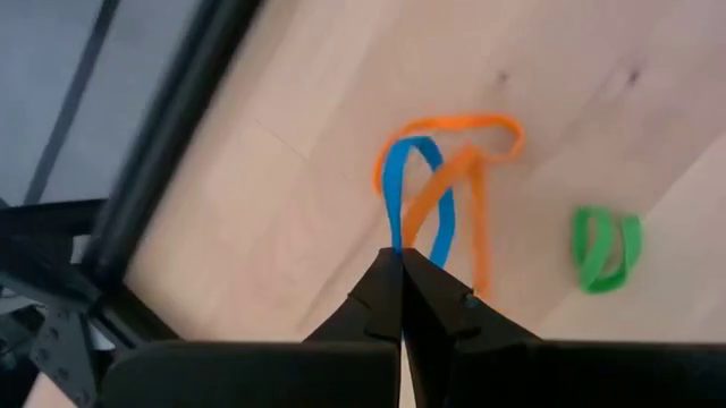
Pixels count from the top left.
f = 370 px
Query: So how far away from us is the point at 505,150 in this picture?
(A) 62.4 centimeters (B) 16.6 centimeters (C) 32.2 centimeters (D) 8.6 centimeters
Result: B
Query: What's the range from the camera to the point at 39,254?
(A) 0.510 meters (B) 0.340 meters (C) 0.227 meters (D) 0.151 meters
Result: C
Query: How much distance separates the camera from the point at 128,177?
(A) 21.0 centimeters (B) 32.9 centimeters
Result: A
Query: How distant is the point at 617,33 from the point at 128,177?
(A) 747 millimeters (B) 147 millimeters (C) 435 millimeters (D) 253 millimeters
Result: D
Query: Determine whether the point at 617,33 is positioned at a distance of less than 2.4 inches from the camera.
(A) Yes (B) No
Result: B
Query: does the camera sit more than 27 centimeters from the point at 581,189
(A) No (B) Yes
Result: A
